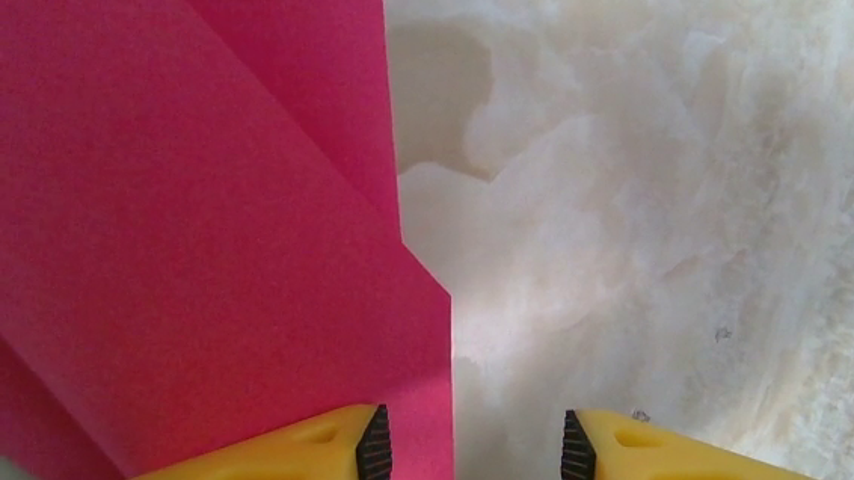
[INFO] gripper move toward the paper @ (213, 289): 3.3cm to the left, 3.2cm up, 0.7cm back
